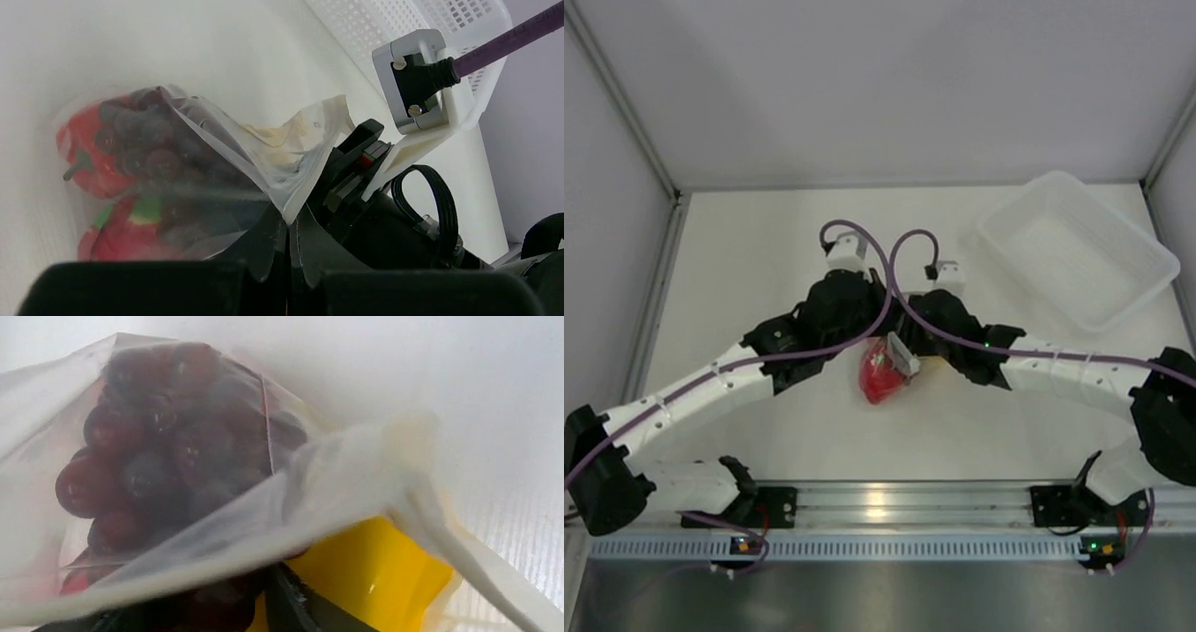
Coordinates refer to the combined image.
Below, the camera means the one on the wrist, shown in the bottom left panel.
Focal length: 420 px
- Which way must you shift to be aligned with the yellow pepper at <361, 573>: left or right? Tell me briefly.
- The lateral correction needed for the yellow pepper at <361, 573> is to the right.
